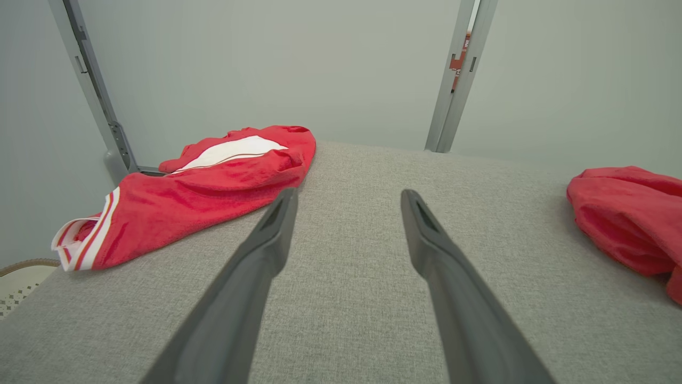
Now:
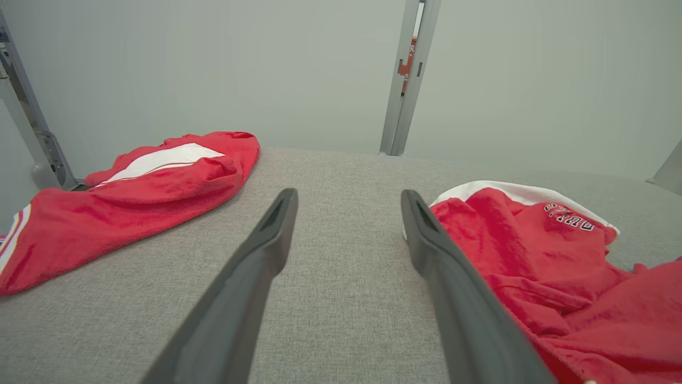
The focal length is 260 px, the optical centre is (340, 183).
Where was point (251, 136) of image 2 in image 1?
[306, 130]
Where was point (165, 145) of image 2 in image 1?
[229, 137]
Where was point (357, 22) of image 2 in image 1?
[410, 16]
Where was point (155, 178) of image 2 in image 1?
[229, 167]
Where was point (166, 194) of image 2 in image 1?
[240, 183]
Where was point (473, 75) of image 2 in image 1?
[532, 70]
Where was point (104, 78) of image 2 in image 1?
[166, 74]
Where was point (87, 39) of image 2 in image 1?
[152, 37]
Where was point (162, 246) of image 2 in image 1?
[237, 231]
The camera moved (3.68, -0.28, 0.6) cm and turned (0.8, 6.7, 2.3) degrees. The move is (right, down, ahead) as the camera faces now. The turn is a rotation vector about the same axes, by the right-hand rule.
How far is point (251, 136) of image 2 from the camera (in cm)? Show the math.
Match in image 1: (306, 130)
Lens distortion: small
Without the rotation = (306, 130) rotated by (-0.8, -6.7, -2.3) degrees = (273, 135)
Parallax in x = 273 − 251 = 22 px
Pixels from centre = 273 − 340 = -67 px
Depth = (focal length × move right − pixels from centre × move ahead) / parallax = (260 × 3.68 − (-67) × 0.6) / 22 = (956.8 − (-40.2)) / 22 = 997 / 22 = 45.3 cm
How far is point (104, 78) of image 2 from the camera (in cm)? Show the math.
Match in image 1: (166, 74)
Lens distortion: too large to triangulate
Estimated depth ≈ 65.0 cm
